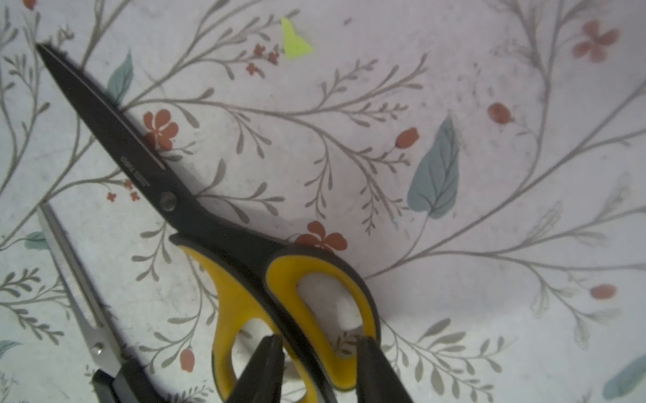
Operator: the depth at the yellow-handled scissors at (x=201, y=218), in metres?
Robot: 0.104m
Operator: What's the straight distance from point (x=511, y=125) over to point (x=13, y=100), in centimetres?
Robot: 19.4cm
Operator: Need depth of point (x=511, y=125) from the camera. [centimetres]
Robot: 9.4cm
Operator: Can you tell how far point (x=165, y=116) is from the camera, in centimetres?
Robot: 10.3cm
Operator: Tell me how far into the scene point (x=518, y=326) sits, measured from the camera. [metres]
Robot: 0.106m
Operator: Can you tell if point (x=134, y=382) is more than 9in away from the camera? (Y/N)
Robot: N
